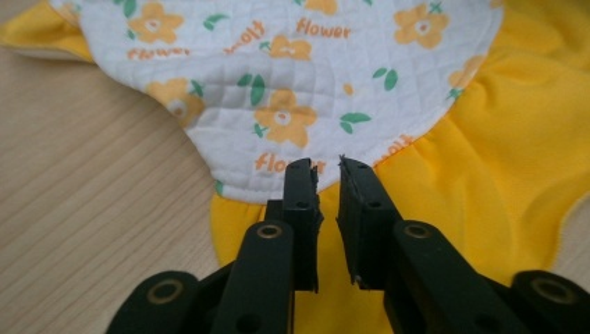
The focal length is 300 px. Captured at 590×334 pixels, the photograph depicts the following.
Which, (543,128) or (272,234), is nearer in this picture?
(272,234)

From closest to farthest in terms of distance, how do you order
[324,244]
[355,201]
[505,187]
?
[355,201] < [324,244] < [505,187]

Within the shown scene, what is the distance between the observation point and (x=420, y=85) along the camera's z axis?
0.533 ft

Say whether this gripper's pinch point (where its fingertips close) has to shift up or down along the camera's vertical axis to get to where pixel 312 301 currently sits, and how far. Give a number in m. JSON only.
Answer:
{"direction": "down", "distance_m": 0.046}

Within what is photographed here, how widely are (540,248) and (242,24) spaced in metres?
0.18

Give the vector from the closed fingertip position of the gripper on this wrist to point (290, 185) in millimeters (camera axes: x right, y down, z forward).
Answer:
(-11, -2, -25)

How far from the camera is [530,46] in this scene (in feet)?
0.56

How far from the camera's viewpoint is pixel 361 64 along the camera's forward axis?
0.17 metres

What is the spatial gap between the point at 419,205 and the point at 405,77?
7.3 cm

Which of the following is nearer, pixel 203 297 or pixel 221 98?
pixel 203 297

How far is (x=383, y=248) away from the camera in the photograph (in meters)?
0.08

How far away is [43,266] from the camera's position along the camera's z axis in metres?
0.13

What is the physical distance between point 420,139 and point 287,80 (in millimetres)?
73

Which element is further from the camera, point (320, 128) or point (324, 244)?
point (320, 128)

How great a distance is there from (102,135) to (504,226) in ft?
0.65

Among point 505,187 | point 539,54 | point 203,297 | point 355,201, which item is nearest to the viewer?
point 203,297

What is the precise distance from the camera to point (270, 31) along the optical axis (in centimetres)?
16.9

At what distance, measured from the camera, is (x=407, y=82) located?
16.4 cm

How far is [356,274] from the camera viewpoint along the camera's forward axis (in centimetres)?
8.1

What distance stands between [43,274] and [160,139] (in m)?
0.08

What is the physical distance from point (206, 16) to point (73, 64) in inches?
3.34

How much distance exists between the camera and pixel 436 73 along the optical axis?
164 millimetres

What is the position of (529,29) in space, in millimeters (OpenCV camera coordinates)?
(138, -81, 177)

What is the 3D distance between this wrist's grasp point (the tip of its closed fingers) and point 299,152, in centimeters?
3.6

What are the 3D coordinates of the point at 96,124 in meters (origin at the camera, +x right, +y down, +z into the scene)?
(-0.106, -0.023, 0.160)

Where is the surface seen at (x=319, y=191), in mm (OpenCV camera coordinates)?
(10, 10, 129)

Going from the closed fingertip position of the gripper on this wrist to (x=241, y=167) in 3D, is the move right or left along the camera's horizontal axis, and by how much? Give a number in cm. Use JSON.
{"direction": "left", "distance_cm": 3.4}
